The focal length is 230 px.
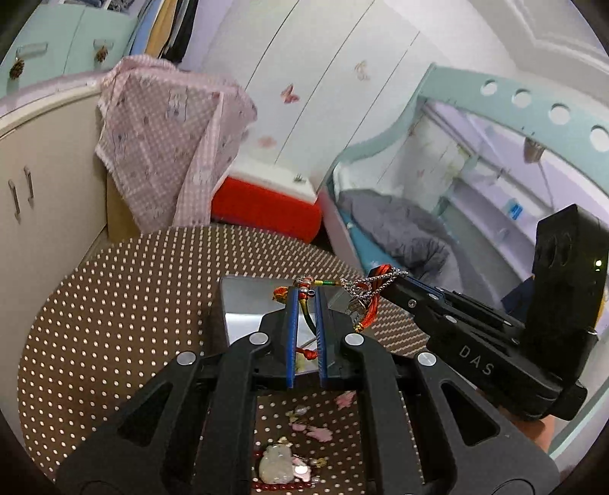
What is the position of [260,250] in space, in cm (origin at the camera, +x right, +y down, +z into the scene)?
(-6.4, 2.1, 33.3)

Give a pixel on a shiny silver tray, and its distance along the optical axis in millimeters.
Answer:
(243,304), 175 millimeters

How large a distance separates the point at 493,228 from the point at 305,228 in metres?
1.404

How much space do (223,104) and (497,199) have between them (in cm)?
187.3

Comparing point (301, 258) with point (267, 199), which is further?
point (267, 199)

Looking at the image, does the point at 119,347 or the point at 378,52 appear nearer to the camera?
the point at 119,347

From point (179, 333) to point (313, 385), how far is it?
0.442ft

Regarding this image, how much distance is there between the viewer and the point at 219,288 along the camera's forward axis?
0.586 feet

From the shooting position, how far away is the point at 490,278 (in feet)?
4.255

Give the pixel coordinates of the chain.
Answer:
(357,293)

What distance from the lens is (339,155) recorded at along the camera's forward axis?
5.087 ft

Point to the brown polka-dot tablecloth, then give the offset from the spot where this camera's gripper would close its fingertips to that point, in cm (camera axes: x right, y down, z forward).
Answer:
(114, 304), offset (-18.4, 3.2, 3.4)

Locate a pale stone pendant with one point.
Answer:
(276, 462)

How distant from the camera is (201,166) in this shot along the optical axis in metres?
0.699

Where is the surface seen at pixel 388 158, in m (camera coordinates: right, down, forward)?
(0.609, -0.570, 1.607)

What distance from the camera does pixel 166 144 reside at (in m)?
0.667

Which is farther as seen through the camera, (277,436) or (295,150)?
(295,150)

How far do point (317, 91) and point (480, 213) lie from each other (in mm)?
1512

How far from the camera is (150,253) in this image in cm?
23.1

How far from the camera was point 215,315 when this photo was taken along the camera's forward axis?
182 millimetres

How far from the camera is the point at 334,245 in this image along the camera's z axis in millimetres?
1290
